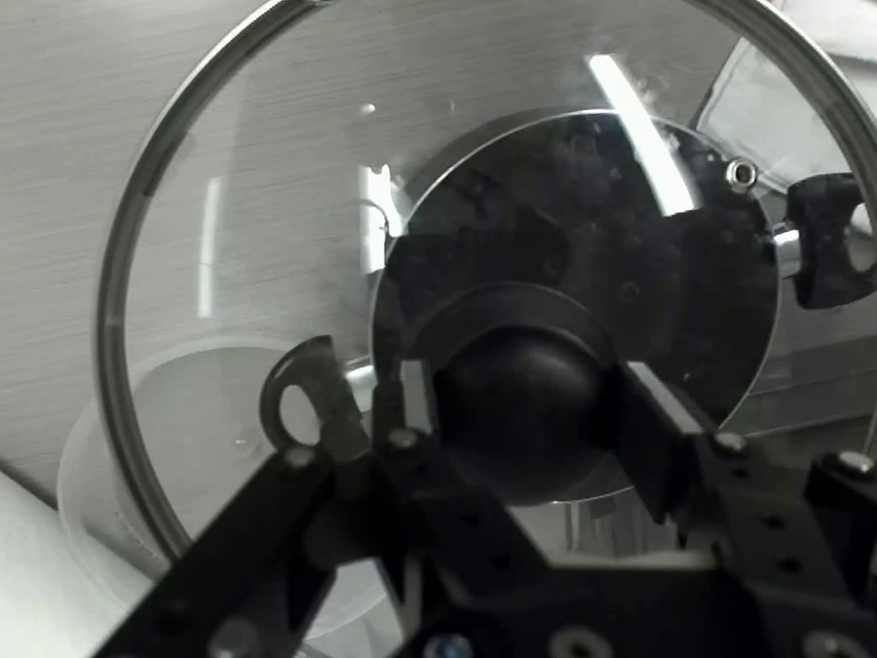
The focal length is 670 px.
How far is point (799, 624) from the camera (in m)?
0.077
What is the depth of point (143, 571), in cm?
54.2
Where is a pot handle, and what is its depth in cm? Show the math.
Position in the image: (824, 197)
Edge pixels: (813, 177), (842, 304)
Size in the image = √((842 - 813)² + (304 - 177)²) = 130 px
Actual size ≈ 7.9 cm
Depth = focal length × actual size / size in the image = 670 × 7.9 / 130 = 40.7 cm
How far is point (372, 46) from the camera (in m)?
0.430
